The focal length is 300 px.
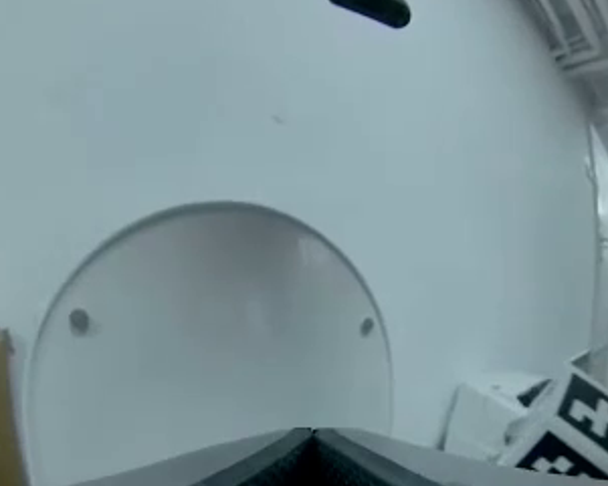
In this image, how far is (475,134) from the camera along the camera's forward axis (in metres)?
0.910

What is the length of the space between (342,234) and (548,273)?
4.076 ft

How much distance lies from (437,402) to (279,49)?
0.944m

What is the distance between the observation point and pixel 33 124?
34.6 centimetres

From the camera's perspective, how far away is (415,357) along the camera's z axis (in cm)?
69.4

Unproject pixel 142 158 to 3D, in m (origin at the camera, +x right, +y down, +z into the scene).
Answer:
(-0.243, -0.133, 0.429)

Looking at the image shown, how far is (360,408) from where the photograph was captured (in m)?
0.310

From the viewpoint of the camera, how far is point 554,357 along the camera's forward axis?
128.9 cm

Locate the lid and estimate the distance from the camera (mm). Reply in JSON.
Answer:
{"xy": [207, 351], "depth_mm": 246}

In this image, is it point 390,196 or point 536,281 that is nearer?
point 390,196

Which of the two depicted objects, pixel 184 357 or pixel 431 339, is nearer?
pixel 184 357

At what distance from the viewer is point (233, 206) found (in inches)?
10.61

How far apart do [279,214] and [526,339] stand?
50.54 inches

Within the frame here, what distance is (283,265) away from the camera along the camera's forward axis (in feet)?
0.955

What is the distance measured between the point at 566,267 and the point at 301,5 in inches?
69.93

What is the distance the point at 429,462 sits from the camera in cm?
7.3

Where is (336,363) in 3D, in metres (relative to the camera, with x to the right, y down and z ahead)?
(0.035, 0.129, 0.307)
